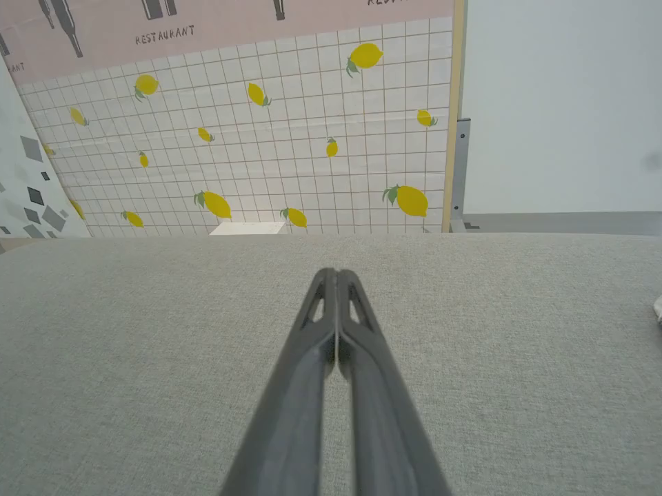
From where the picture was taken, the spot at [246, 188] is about 40.0 inches away.
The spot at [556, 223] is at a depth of 41.5 inches.
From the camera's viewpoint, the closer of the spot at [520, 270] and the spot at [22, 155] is the spot at [520, 270].
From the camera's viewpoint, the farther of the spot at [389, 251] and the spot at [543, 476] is the spot at [389, 251].
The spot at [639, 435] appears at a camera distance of 7.3 inches.
